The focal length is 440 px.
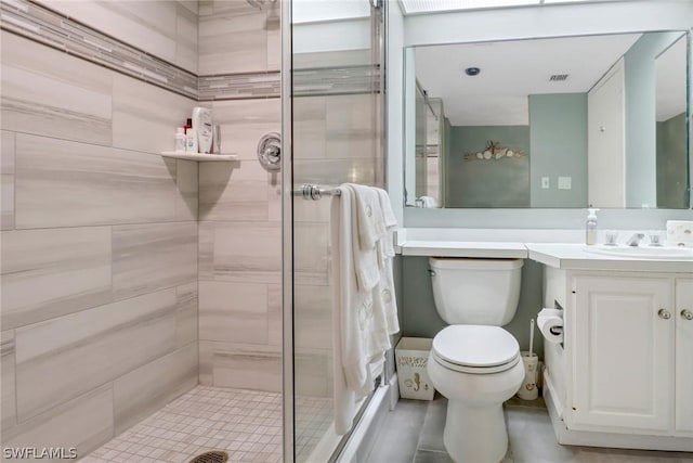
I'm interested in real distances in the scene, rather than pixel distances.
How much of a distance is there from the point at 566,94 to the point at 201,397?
259 cm

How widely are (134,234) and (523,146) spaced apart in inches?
81.4

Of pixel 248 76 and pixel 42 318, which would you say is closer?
pixel 42 318

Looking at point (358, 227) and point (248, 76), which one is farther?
point (248, 76)

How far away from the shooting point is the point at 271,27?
2426 millimetres

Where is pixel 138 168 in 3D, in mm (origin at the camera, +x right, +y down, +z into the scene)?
(-987, -298, 2072)

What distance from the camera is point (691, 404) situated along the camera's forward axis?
67.8 inches

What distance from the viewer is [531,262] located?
246cm

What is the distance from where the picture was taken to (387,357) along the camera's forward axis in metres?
2.21

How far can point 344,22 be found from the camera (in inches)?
61.1

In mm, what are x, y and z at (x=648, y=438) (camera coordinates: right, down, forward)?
(1265, 868, 1835)

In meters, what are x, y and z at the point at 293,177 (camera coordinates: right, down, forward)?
(-0.14, -0.14, 1.15)

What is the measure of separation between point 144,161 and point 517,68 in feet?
6.69

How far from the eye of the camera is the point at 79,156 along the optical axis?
1.76m

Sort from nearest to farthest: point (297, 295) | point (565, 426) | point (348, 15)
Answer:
point (297, 295) < point (348, 15) < point (565, 426)

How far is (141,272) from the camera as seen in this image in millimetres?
2100

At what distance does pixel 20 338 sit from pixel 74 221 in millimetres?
465

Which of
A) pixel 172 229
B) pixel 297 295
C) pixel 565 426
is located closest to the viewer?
pixel 297 295

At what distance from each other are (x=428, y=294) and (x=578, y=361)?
954 millimetres

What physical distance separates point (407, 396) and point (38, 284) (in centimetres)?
179

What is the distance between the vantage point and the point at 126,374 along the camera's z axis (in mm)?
2004

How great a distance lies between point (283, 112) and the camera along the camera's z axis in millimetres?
1117

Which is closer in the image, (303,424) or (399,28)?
(303,424)
